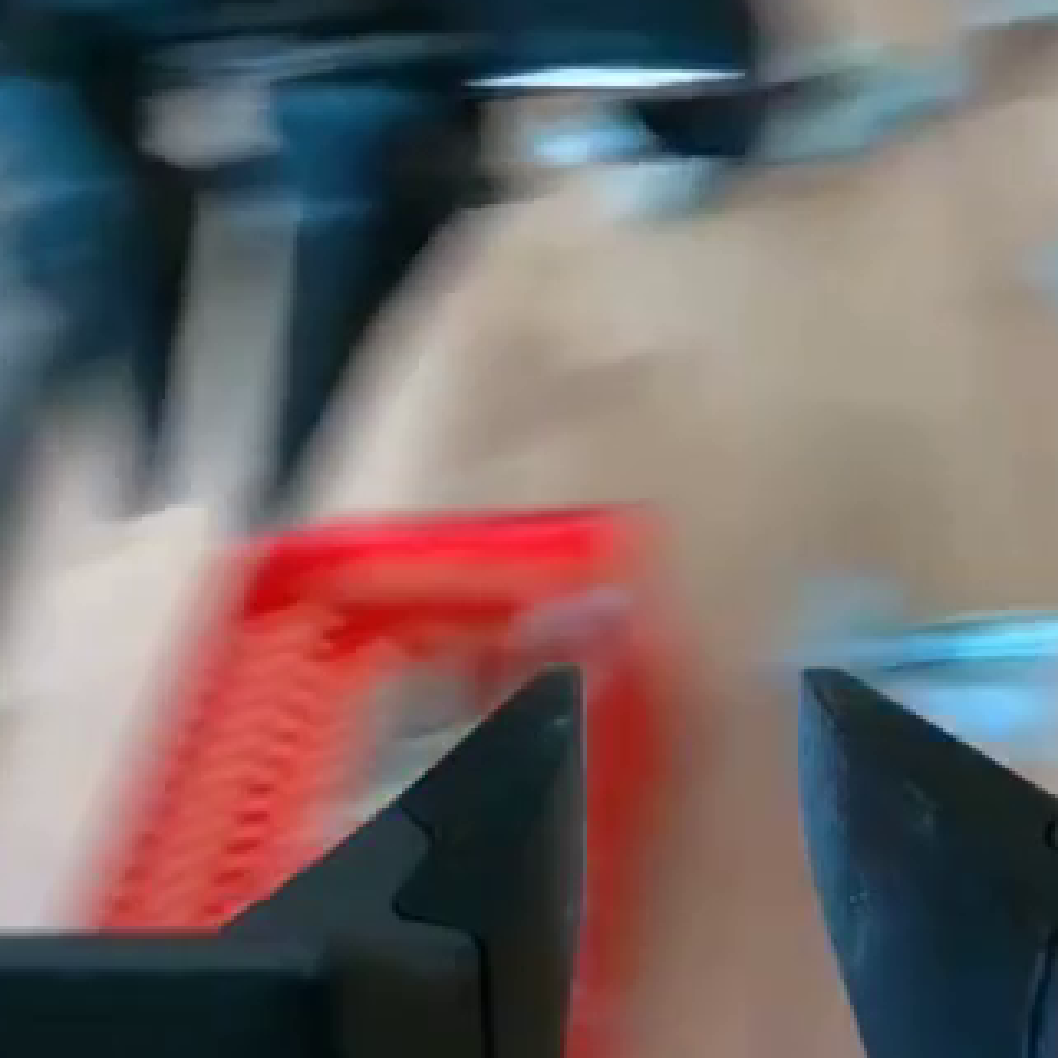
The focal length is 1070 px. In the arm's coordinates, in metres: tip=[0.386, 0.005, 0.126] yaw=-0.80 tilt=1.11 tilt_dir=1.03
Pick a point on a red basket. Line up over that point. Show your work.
Red basket: at (364, 598)
Spot straight below the gripper: (950, 1013)
Offset right in the image ≈ -0.116 m
Offset up in the image ≈ 0.103 m
Image right, in the arm's axes = (cos(yaw), sin(yaw)) = (cos(-0.80), sin(-0.80)) = (0.697, -0.717)
Image up, in the arm's axes = (-sin(yaw), cos(yaw)) = (0.717, 0.697)
Move = offset right * image right + offset up * image up = -0.116 * (0.697, -0.717) + 0.103 * (0.717, 0.697) = (-0.007, 0.155) m
Target = tip + move = (0.386, 0.005) + (-0.007, 0.155) = (0.379, 0.160) m
Length of the move = sqrt((-0.007)^2 + 0.155^2) = 0.155 m
Lined up already (within 0.02 m)? 0.155 >= 0.02, so no
